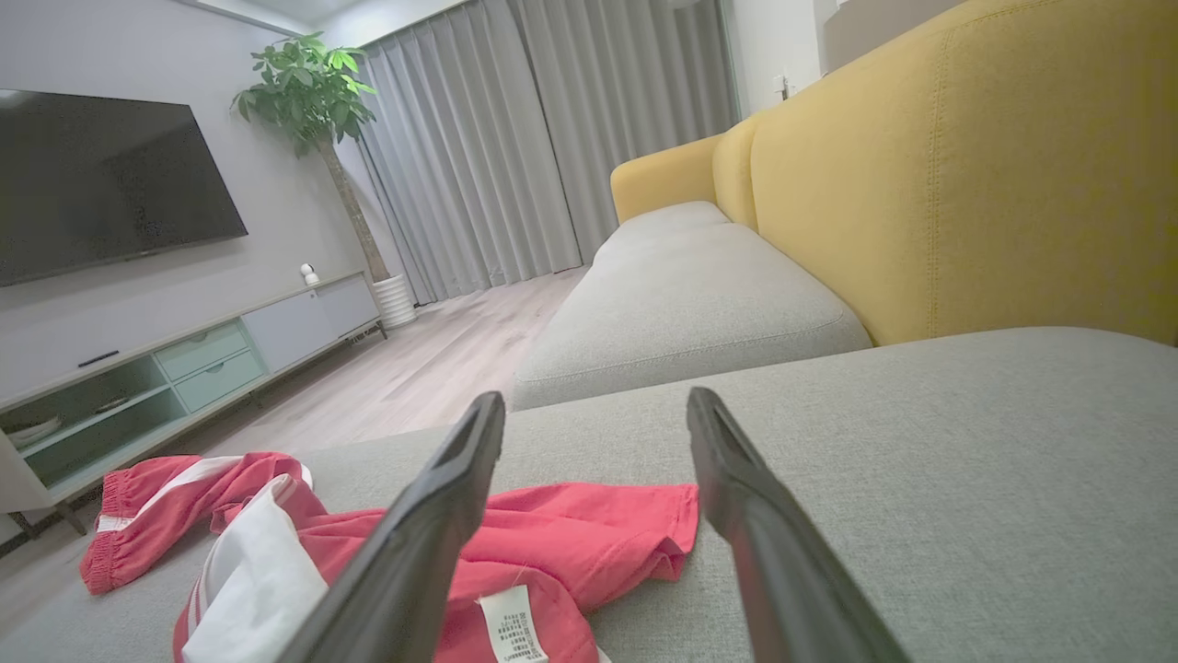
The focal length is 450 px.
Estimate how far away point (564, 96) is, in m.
3.478
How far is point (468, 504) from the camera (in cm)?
8.4
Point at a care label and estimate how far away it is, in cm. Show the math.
Position in the image: (513, 626)
Endpoints: (489, 637), (532, 624)
Size in pixels = √((532 − 489)² + (637 − 624)²) = 45 px
Actual size ≈ 2.1 cm
Distance = focal length × actual size / size in pixels = 450 × 2.1 / 45 = 21.0 cm
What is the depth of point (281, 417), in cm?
211.4
